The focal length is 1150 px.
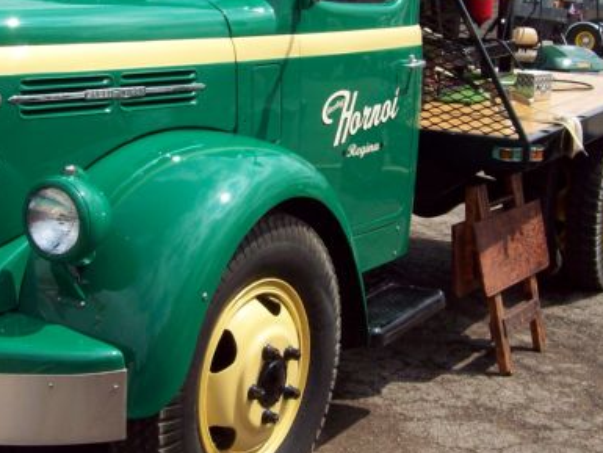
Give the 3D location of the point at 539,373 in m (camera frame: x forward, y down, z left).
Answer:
(5.31, 0.65, -1.05)

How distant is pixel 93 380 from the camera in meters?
2.98

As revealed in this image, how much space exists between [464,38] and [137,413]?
112 inches

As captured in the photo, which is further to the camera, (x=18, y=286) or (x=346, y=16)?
(x=346, y=16)

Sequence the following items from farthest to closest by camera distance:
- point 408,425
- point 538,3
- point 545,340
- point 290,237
point 538,3 → point 545,340 → point 408,425 → point 290,237

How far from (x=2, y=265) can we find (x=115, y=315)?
1.26 feet

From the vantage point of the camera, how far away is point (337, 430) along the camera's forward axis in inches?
177

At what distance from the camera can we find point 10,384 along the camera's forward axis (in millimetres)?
2942

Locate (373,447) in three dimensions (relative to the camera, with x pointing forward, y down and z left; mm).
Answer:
(4351, 810, -260)

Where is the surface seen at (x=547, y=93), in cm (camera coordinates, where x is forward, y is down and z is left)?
(623, -72, -131)

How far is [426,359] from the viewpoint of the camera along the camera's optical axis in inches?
215

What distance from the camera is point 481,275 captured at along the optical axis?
16.9 feet

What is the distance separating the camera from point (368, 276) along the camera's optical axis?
5.18 meters

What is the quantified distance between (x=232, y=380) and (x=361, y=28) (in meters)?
1.59

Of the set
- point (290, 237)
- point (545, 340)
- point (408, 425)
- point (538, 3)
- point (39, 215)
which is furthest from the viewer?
point (538, 3)

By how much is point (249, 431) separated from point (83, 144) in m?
1.02

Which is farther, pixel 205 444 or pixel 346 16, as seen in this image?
pixel 346 16

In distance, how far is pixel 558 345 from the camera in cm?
573

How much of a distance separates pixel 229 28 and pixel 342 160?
0.83 meters

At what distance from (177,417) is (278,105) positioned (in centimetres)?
127

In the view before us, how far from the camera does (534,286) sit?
5.59m

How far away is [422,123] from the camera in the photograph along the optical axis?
17.4ft

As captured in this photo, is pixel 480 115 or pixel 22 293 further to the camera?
pixel 480 115
